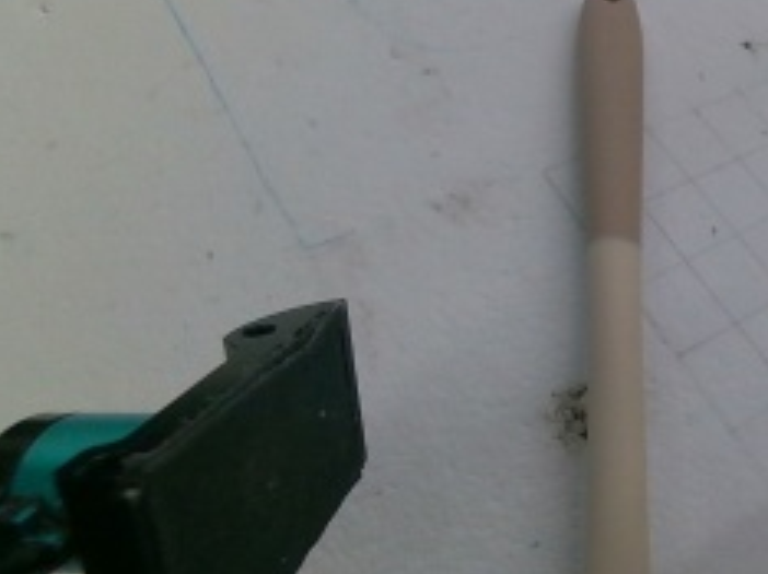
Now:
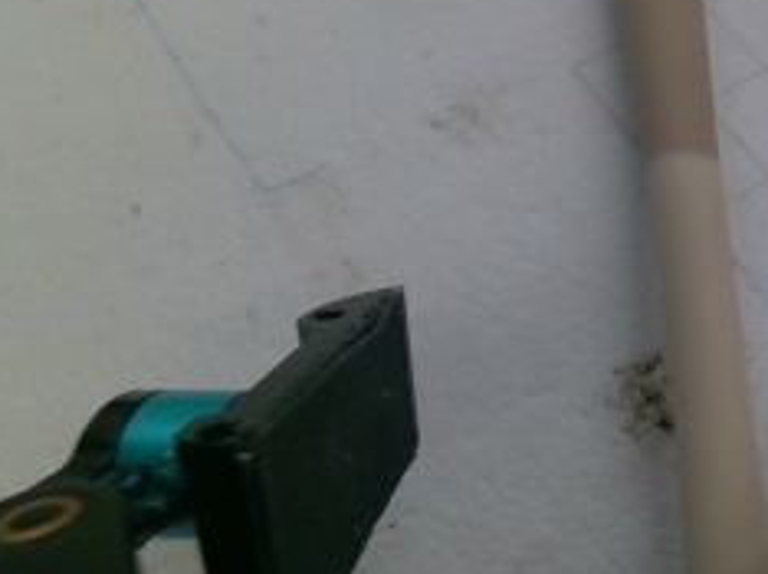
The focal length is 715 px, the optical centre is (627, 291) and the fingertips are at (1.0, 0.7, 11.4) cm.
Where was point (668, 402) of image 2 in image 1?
[587, 420]
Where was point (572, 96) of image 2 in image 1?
[541, 192]
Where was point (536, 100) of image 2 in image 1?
[513, 193]
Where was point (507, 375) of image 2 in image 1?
[472, 392]
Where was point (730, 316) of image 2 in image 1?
[642, 360]
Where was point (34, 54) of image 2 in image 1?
[145, 138]
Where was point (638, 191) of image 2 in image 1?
[582, 265]
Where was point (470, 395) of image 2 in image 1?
[444, 404]
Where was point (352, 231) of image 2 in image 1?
[368, 281]
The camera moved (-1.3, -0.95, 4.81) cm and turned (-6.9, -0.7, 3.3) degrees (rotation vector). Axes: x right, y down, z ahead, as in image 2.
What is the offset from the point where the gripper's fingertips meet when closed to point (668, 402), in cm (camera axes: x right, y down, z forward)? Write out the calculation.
In image 1: (587, 420)
Lens distortion: small
With the camera's turn undone = (587, 420) rotated by (6.9, 0.7, -3.3) degrees = (601, 334)
Parallax in y = 334 - 402 = -68 px
Pixels from centre = 334 - 291 = 43 px
Depth = (focal length * move down - pixels from centre * move ahead) / parallax = (715 * (-0.95) - 43 * 4.81) / (-68) = (-679.25 - 206.83) / (-68) = -886.08 / (-68) = 13.0 cm
Right of the camera = (x - centre x) * depth / focal length = (668 - 627) * 13.0 / 715 = 0.7 cm
Down from the camera = (y - centre y) * depth / focal length = (402 - 291) * 13.0 / 715 = 2.0 cm
Offset = (right, down, depth) - fingertips = (0.7, 2.0, 13.0) - (1.0, 0.7, 11.4) = (-0.3, 1.3, 1.6) cm
Would closing now pinch that exact spot? maybe
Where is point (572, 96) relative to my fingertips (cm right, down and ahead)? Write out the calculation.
In image 1: (541, 192)
Lens distortion: small
With the camera's turn undone = (541, 192) rotated by (6.9, 0.7, -3.3) degrees = (540, 108)
Parallax in x = 540 - 572 = -32 px
Pixels from centre = 540 - 627 = -87 px
Depth = (focal length * move right - pixels from centre * move ahead) / parallax = (715 * (-1.3) - (-87) * 4.81) / (-32) = (-929.5 - (-418.47)) / (-32) = -511.03 / (-32) = 16.0 cm
Right of the camera = (x - centre x) * depth / focal length = (572 - 627) * 16.0 / 715 = -1.2 cm
Down from the camera = (y - centre y) * depth / focal length = (96 - 291) * 16.0 / 715 = -4.4 cm
Offset = (right, down, depth) - fingertips = (-1.2, -4.4, 16.0) - (1.0, 0.7, 11.4) = (-2.2, -5.1, 4.6) cm
Would closing now pinch that exact spot? no
